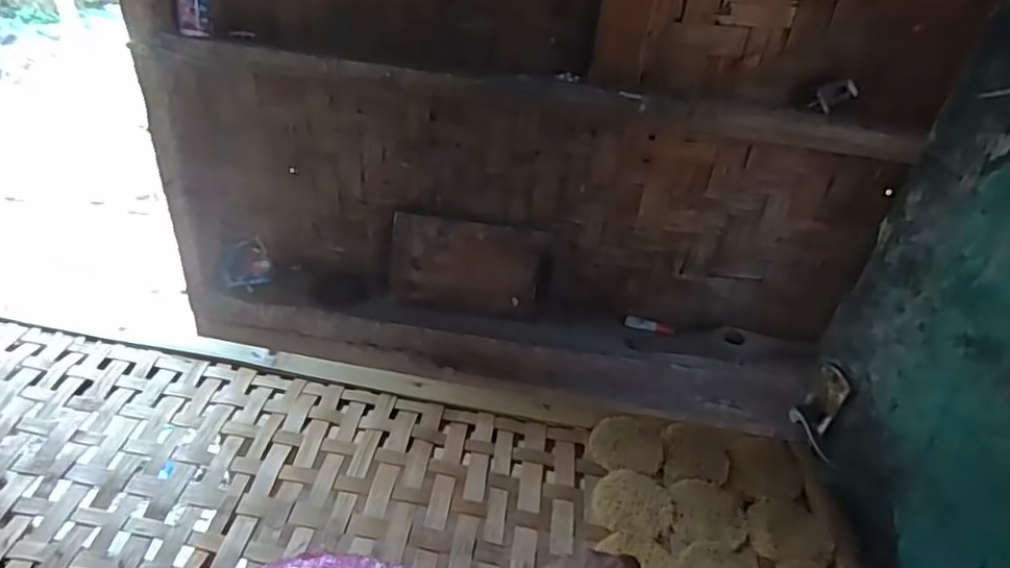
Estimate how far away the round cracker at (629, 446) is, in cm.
70.5
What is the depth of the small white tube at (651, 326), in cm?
108.3
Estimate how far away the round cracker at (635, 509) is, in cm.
64.3
